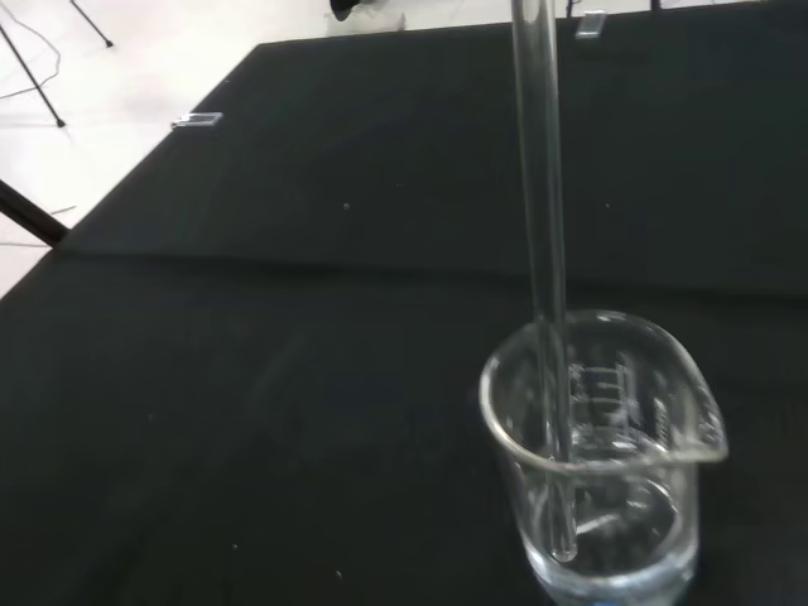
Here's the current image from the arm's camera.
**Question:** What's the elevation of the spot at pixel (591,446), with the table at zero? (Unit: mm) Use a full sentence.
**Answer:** Measured up from the table, the spot at pixel (591,446) is at 30mm.

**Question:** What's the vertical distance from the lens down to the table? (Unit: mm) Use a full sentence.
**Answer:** The camera is 287mm above the table.

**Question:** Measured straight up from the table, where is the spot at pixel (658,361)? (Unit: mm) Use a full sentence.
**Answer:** Relative to the table, the height of the spot at pixel (658,361) is 86mm.

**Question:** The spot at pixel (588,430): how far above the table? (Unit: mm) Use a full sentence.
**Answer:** Measured up from the table, the spot at pixel (588,430) is at 39mm.

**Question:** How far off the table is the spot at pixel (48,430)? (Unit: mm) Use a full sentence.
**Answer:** Measured up from the table, the spot at pixel (48,430) is at 0mm.

